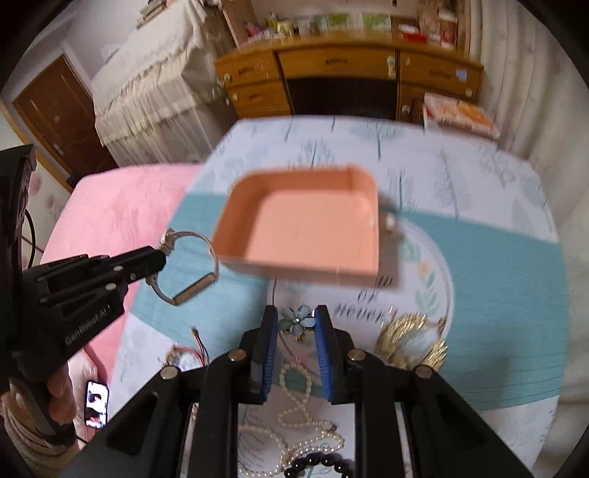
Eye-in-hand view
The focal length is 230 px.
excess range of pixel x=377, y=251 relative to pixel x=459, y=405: 147 mm.
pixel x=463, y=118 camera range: 453 mm.
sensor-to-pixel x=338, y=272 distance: 197 mm.
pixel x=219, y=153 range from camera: 400 mm.
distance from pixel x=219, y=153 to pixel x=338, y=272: 351 mm.
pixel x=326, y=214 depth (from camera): 274 mm.
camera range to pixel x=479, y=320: 176 mm.
